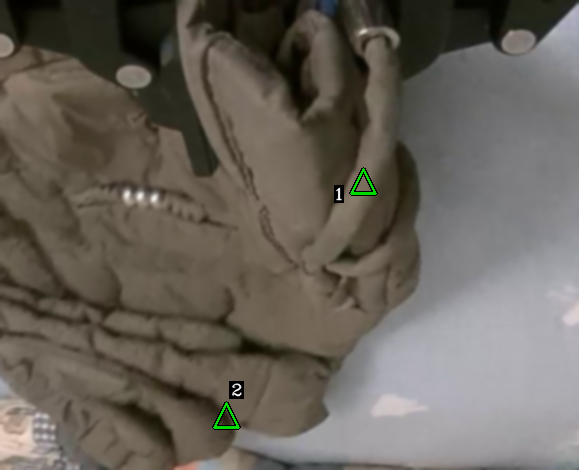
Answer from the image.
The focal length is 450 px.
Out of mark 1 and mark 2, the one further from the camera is mark 2.
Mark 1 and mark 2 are 37.0 cm apart.
